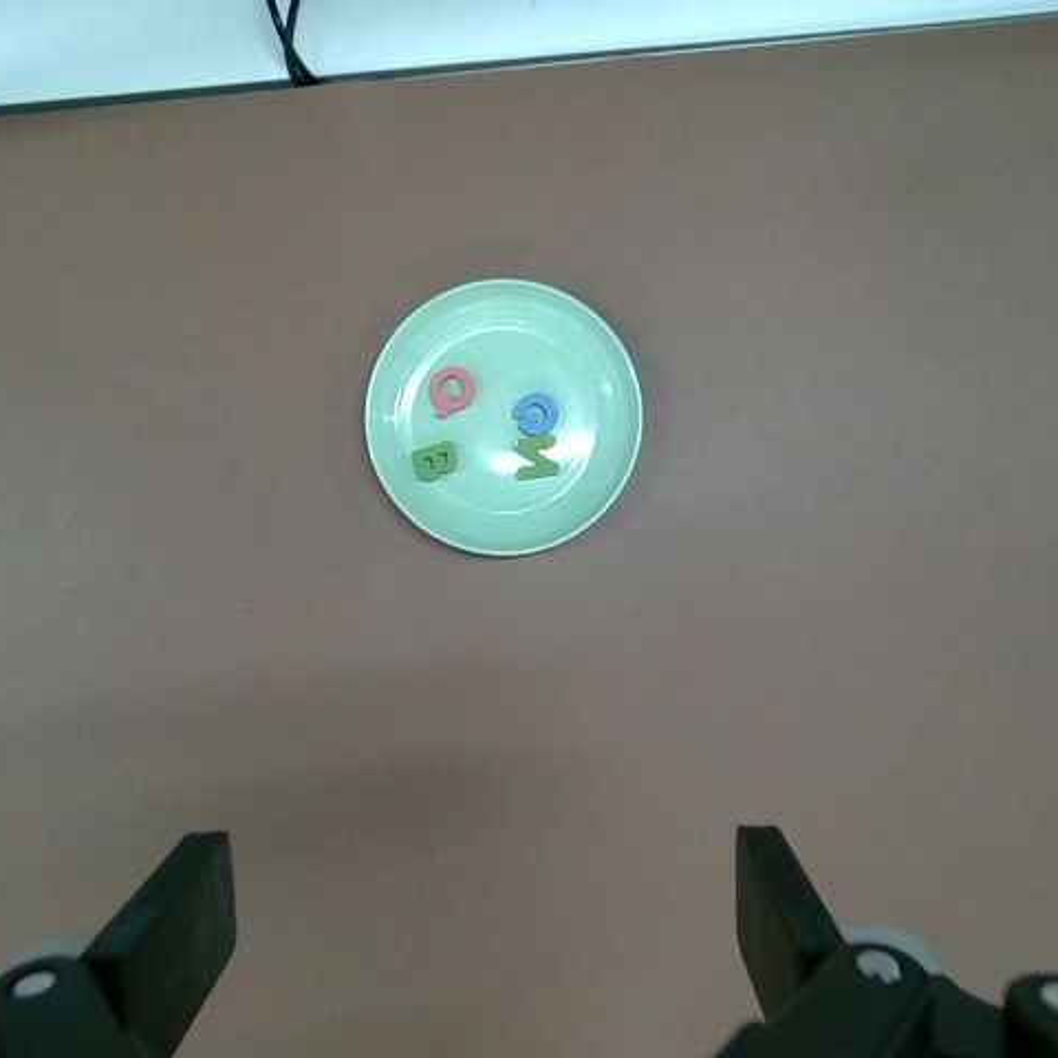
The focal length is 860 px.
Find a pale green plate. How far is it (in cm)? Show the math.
Position in the image: (527, 452)
Edges: (366, 417), (642, 417)
Size in the image = 642 - 366 = 276 px
True size: about 19.8 cm
Depth = focal length * true size / size in the image = 860 * 19.8 / 276 = 61.7 cm
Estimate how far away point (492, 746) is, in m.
0.62
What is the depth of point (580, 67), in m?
0.64
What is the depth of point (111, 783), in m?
0.62
